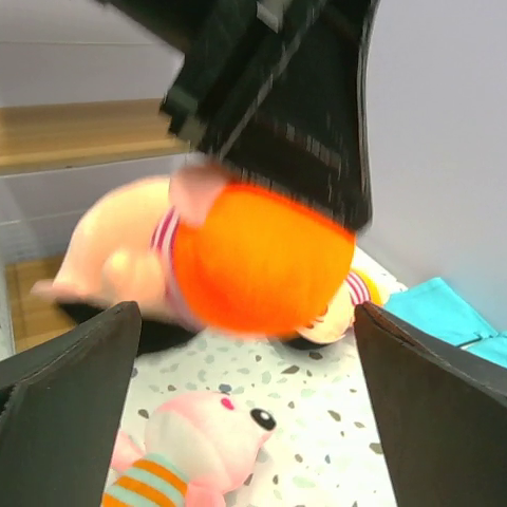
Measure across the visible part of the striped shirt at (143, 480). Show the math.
Real size: about 6.0 cm
Endpoints: (117, 480), (187, 480)
Apparent size = 187 - 117 = 70 px
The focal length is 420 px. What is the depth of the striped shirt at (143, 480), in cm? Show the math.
Distance from the camera = focal length * real size / apparent size = 420 * 6.0 / 70 = 36.0 cm
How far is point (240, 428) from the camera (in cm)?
37.6
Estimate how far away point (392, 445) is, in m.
0.11
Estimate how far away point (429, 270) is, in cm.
70.9
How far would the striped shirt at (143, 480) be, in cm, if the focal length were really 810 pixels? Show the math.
Distance from the camera = focal length * real size / apparent size = 810 * 6.0 / 70 = 69.4 cm
